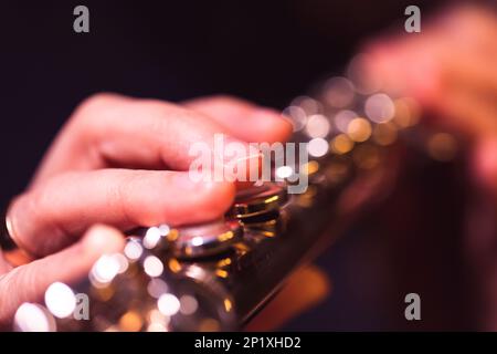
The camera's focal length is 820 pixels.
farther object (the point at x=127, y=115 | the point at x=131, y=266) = the point at x=127, y=115
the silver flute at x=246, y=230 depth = 26 cm
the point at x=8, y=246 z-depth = 26 cm
